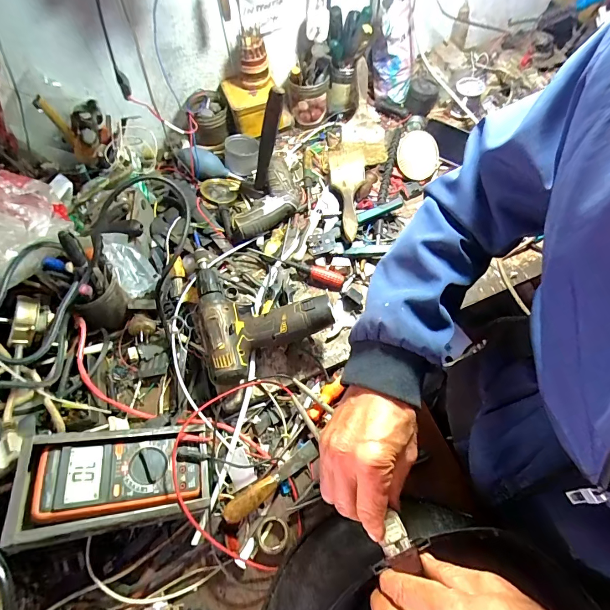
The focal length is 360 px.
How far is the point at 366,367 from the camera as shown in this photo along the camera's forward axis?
1.085 ft

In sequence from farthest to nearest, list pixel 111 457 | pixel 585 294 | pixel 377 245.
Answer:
pixel 377 245
pixel 111 457
pixel 585 294

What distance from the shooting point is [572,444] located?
24.6 cm

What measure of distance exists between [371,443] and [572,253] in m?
0.189

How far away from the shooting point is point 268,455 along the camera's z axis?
1.698 ft

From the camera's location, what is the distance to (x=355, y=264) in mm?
619

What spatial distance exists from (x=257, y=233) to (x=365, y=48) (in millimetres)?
442

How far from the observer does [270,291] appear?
23.60 inches

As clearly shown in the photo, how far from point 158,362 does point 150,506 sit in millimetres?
212

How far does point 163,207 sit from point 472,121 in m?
0.659

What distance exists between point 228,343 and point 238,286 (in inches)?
5.49

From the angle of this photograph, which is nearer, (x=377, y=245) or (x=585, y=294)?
(x=585, y=294)

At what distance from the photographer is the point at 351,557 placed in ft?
1.237

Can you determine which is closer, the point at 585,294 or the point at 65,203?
the point at 585,294

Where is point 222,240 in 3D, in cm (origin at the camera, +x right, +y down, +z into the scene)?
(-14.5, -11.4, 64.1)

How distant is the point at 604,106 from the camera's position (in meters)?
0.207

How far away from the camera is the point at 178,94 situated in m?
0.812

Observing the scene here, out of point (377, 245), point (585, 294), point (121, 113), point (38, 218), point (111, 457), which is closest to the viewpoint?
point (585, 294)

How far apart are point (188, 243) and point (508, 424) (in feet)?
1.785

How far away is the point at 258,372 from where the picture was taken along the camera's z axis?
560mm

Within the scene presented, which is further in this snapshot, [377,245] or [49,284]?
[377,245]

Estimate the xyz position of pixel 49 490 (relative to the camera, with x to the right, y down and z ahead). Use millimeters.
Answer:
(-287, 208, 408)

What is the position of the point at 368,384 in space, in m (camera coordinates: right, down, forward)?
(0.057, 0.071, 0.327)
